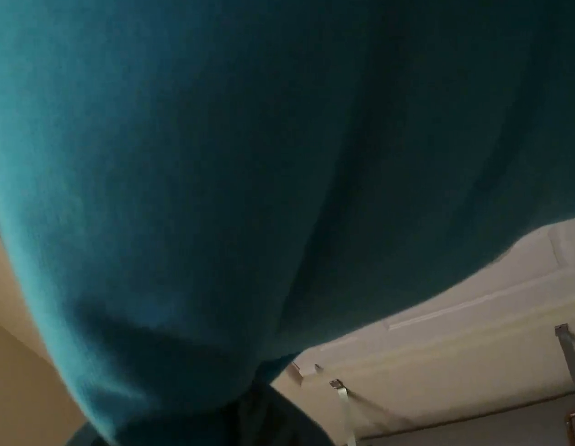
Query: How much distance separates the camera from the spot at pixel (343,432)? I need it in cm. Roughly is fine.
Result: The camera is 200 cm from the spot at pixel (343,432).
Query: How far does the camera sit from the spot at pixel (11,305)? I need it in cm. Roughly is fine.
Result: Roughly 182 cm.
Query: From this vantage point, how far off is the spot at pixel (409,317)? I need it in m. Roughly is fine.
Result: About 1.62 m from the camera.
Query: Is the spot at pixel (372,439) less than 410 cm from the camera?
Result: Yes
